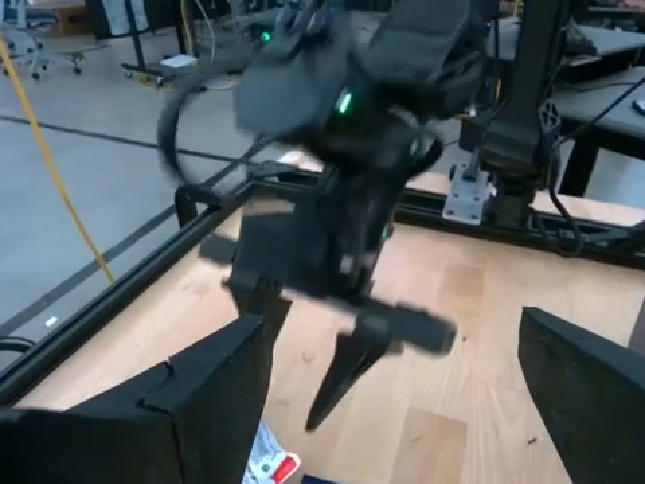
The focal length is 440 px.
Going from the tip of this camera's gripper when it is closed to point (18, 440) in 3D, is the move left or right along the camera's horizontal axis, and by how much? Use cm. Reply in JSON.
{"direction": "left", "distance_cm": 4.4}

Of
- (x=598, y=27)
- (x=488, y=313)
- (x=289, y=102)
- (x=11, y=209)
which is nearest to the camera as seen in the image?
(x=289, y=102)

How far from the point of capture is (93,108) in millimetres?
3679

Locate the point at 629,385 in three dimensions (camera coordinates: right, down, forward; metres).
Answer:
(0.048, 0.022, 0.064)

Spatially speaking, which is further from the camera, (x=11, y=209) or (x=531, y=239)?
(x=11, y=209)

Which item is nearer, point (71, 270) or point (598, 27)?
point (598, 27)

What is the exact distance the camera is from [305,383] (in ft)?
1.228

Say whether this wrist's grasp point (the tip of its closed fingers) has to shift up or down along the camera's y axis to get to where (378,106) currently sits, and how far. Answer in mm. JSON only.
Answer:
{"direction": "up", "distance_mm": 92}

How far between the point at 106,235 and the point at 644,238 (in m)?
2.154

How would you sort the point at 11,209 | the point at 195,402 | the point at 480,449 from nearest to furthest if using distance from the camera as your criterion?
the point at 195,402
the point at 480,449
the point at 11,209

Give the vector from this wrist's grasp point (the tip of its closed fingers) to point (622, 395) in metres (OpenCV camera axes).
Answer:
(0.030, 0.004, -0.043)

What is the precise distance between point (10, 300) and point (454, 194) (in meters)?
1.832

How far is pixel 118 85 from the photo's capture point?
422.8 centimetres

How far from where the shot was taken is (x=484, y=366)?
385 millimetres

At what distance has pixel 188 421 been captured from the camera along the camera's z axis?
0.065 meters

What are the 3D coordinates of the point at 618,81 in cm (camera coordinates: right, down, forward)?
(72.5, -39.3, 100.9)

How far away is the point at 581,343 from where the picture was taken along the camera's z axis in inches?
3.07

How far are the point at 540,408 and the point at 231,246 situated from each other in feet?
0.758

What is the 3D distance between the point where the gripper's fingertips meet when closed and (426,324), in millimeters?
133

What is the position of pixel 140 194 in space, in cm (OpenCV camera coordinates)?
(-99.6, -26.1, 246.7)

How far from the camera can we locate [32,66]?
4601 millimetres

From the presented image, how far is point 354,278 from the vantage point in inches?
9.87

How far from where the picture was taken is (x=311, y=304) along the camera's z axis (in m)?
0.458

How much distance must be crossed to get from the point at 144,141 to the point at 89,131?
49.6 centimetres

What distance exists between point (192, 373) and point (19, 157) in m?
3.422

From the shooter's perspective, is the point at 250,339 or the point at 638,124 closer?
the point at 250,339

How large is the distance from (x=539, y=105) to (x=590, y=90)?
2.143ft
